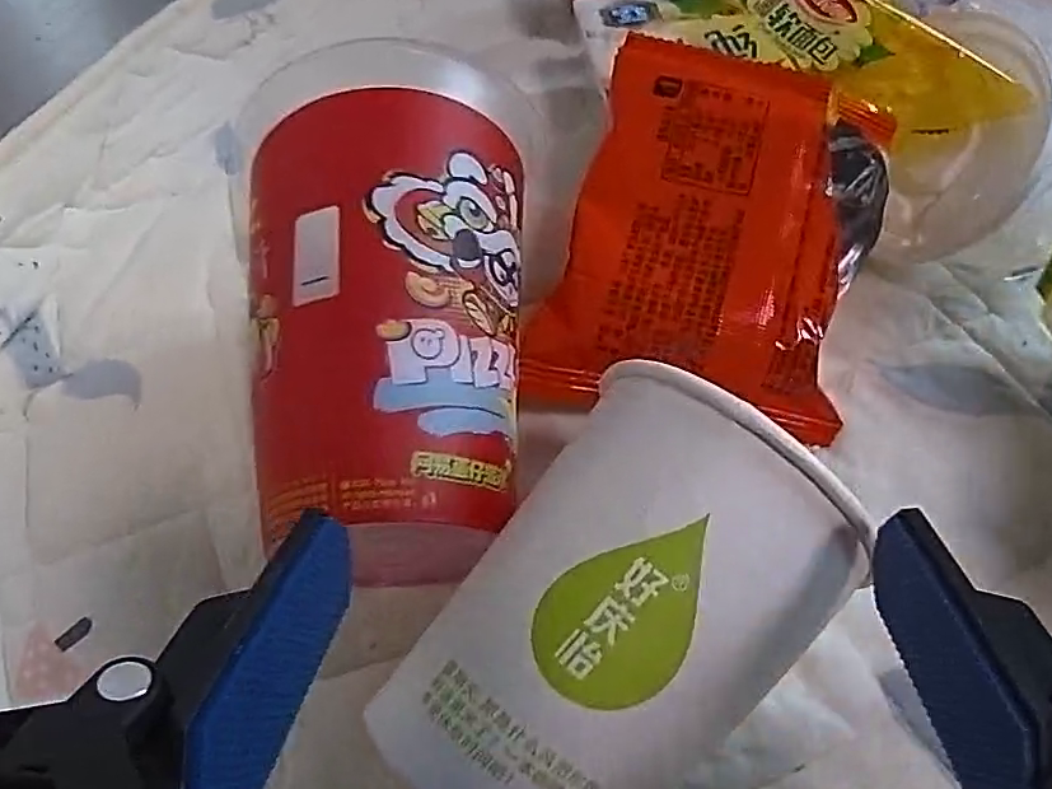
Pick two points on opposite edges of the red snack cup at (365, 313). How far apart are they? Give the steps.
Actual size ≈ 6.2 cm
Edge pixels: (250, 322), (520, 301)
Size in pixels = √((520 - 250)² + (322 - 301)²) = 271 px
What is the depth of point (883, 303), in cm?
23.3
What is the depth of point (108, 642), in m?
0.164
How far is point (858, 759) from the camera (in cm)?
14.9
